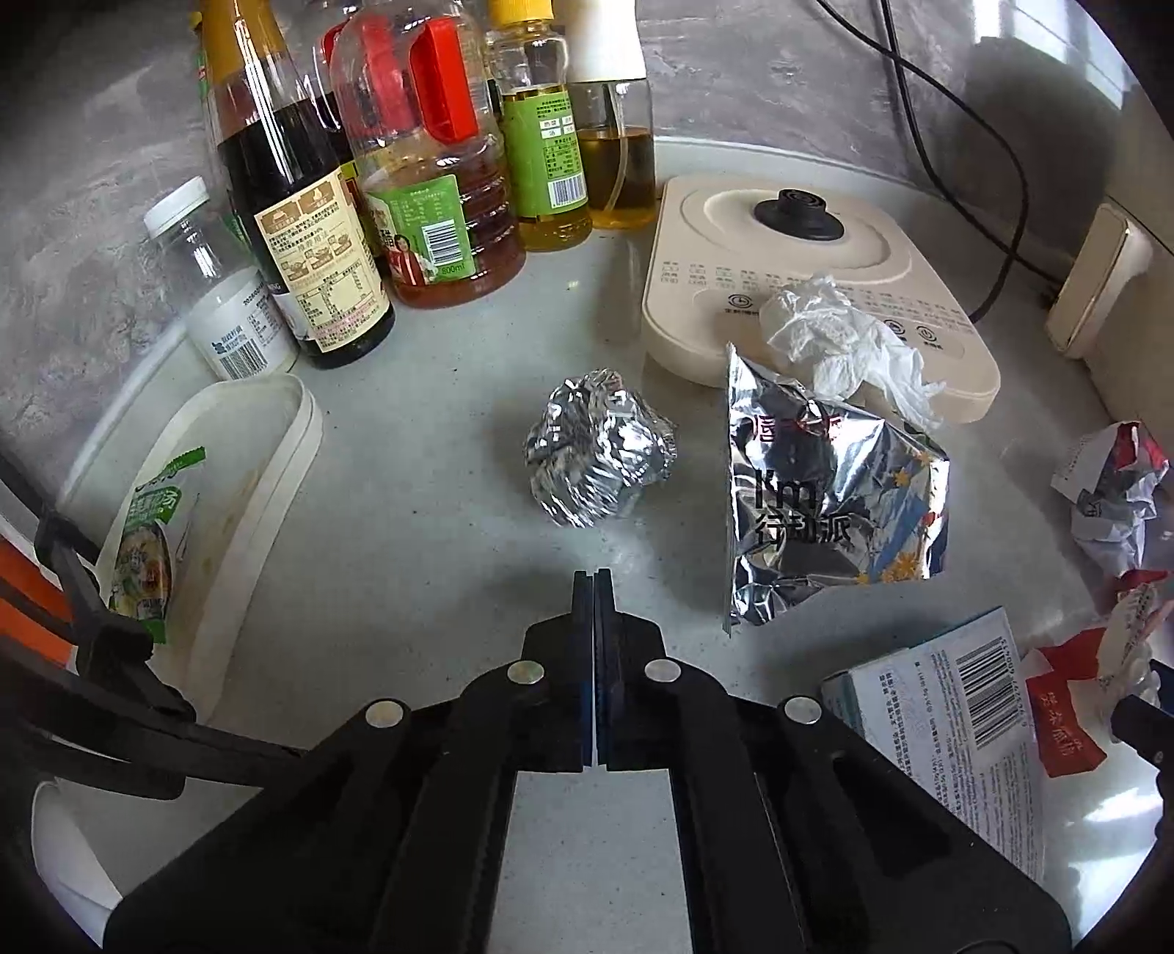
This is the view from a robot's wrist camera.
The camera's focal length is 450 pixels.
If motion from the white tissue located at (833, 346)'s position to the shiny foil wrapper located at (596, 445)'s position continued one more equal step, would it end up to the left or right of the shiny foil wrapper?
left
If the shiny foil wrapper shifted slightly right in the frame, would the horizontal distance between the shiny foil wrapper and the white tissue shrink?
yes
